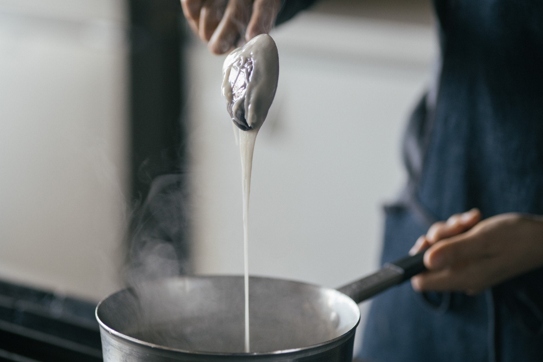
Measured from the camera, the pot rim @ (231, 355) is 59.7 cm away.
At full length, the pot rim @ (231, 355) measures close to 18.7 cm.
